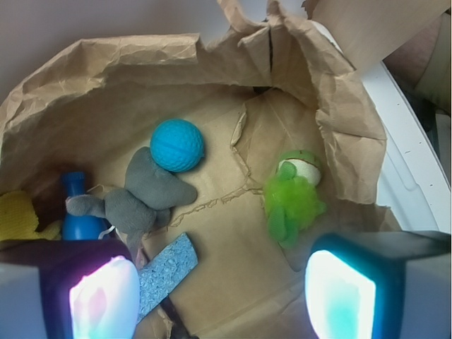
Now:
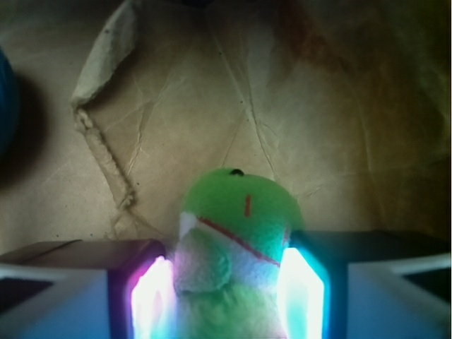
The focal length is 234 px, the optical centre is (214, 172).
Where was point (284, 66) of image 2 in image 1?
[300, 114]
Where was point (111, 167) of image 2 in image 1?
[243, 163]
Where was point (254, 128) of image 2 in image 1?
[291, 140]
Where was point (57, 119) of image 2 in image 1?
[218, 148]
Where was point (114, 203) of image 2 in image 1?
[242, 175]
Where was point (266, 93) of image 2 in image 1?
[294, 125]
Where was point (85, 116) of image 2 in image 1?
[235, 148]
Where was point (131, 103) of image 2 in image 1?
[244, 140]
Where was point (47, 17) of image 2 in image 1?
[204, 108]
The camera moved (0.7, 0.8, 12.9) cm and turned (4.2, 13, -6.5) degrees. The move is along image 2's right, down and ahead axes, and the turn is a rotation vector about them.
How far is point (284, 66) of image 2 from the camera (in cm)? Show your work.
Match in image 1: (300, 114)
Lens distortion: small
Without the rotation = (300, 114) rotated by (-4.2, -13, 6.5) degrees = (247, 141)
Shift in y = 141 - 66 = 75 px
Pixels from centre = 141 - 172 = -31 px
Depth = (focal length * move down - pixels from centre * move ahead) / shift = (234 * 0.8 - (-31) * 12.9) / 75 = (187.2 - (-399.9)) / 75 = 587.1 / 75 = 7.8 cm
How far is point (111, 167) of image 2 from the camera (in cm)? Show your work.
Match in image 1: (243, 163)
Lens distortion: small
Without the rotation = (243, 163) rotated by (-4.2, -13, 6.5) degrees = (190, 181)
Shift in x = 190 - 111 = 79 px
Pixels from centre = 190 - 214 = -24 px
Depth = (focal length * move right - pixels from centre * move ahead) / shift = (234 * 0.7 - (-24) * 12.9) / 79 = (163.8 - (-309.6)) / 79 = 473.4 / 79 = 6.0 cm
